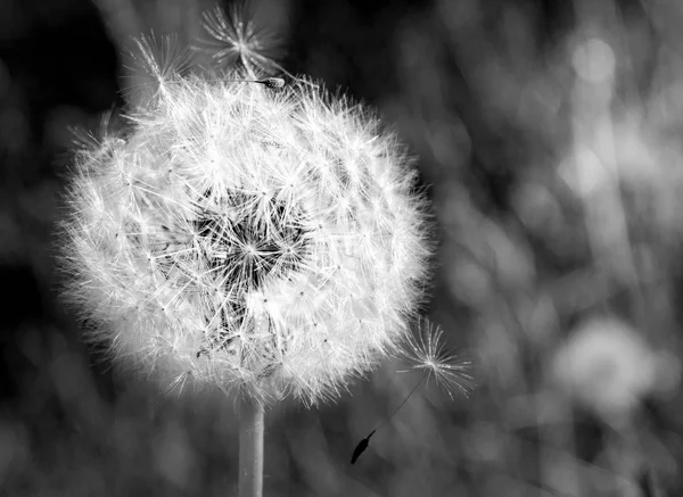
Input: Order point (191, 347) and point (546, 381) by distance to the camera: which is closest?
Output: Point (191, 347).
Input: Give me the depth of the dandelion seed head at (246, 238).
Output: 10 cm.
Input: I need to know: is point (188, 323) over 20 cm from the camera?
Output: No.
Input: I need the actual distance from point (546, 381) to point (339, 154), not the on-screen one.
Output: 5 cm.
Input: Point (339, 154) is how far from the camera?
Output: 11 cm.
